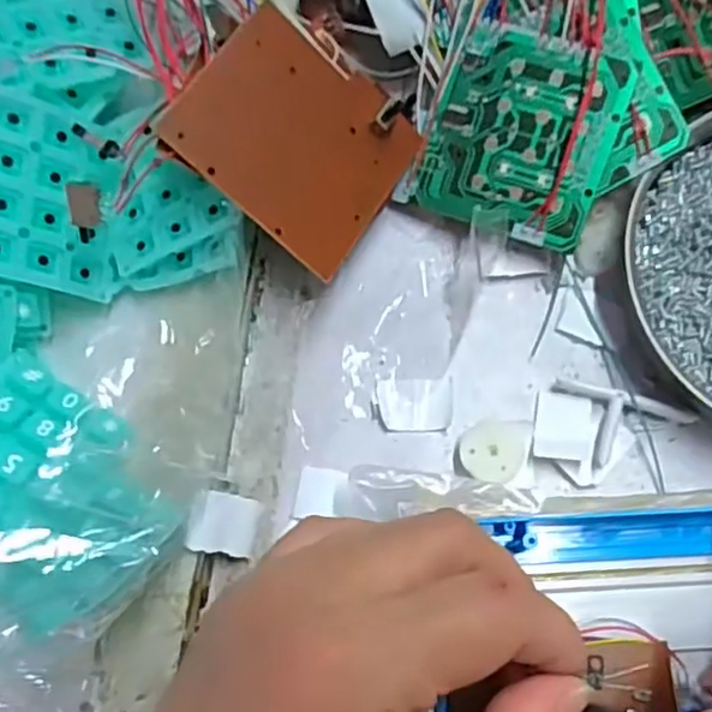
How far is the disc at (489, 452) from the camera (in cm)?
27.6
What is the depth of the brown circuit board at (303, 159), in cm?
26.2
